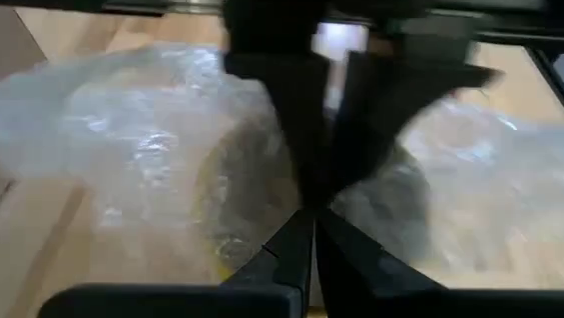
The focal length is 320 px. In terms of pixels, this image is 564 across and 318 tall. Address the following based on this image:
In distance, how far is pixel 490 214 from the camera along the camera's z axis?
0.717 feet

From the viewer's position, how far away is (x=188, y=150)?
0.760ft

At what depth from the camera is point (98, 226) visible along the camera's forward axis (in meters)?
0.211

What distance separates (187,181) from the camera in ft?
0.722

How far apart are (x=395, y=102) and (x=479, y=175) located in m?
0.162

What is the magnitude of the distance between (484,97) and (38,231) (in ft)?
1.257

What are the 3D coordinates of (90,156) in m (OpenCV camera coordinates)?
(-0.136, -0.002, 0.228)

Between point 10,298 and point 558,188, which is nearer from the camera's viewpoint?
point 10,298

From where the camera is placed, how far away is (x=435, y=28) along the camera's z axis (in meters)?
0.091

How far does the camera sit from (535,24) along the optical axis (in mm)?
96

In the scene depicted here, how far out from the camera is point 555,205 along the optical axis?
22.6 centimetres

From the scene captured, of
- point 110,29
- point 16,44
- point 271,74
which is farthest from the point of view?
point 110,29

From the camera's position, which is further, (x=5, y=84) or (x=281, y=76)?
(x=5, y=84)

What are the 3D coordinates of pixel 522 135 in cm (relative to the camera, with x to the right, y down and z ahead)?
(18.8, -1.8, 24.9)

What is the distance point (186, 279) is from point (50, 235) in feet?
0.320

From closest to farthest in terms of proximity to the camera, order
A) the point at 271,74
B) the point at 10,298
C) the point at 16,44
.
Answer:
the point at 271,74, the point at 10,298, the point at 16,44

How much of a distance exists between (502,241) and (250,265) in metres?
0.213

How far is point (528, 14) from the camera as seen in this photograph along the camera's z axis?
0.096 metres

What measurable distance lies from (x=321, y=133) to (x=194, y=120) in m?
0.155

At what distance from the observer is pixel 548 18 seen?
95 millimetres

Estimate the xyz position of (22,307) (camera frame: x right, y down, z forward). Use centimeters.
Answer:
(-14.7, 8.4, 18.0)

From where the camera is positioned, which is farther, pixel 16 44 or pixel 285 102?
pixel 16 44
